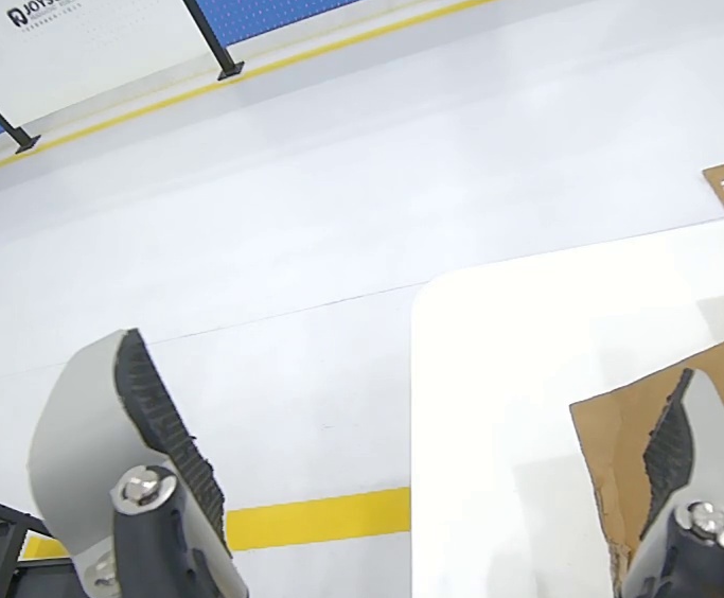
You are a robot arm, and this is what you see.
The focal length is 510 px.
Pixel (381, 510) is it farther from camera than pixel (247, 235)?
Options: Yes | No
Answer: No
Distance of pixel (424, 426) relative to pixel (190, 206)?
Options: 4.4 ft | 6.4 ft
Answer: 6.4 ft
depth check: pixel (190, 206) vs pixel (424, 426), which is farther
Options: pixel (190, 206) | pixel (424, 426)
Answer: pixel (190, 206)
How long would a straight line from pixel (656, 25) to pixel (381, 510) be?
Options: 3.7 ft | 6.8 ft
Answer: 6.8 ft
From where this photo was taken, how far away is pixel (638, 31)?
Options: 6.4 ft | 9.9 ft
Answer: 6.4 ft
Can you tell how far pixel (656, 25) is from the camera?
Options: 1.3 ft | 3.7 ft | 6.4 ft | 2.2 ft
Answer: 6.4 ft
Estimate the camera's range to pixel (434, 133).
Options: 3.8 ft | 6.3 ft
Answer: 6.3 ft
